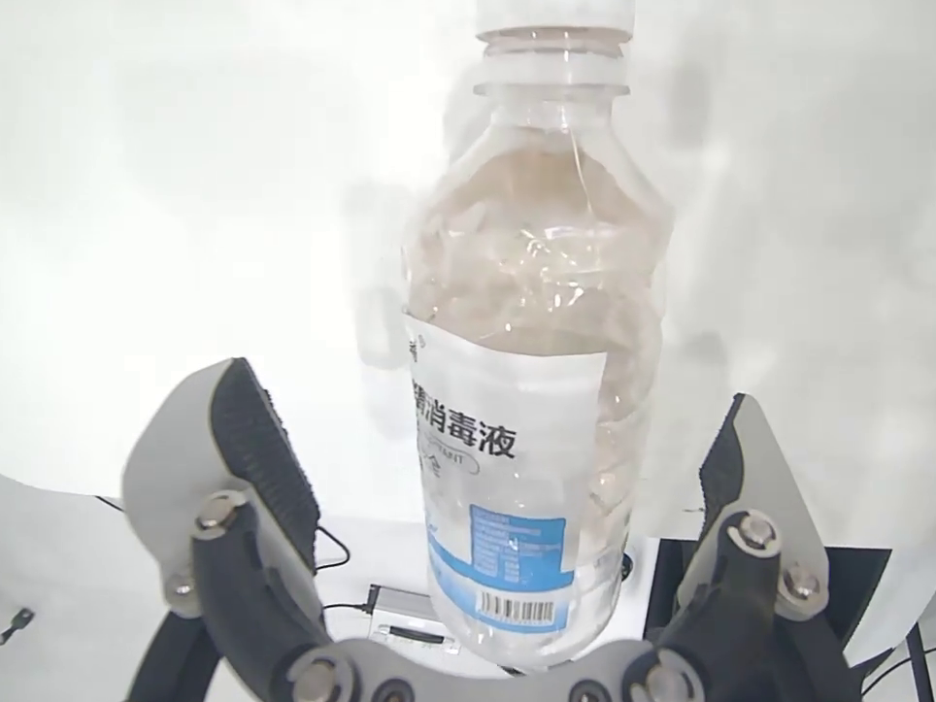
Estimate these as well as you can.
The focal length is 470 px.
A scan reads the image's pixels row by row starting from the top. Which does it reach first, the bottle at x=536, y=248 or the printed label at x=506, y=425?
The bottle

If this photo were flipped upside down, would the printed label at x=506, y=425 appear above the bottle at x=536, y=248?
Yes

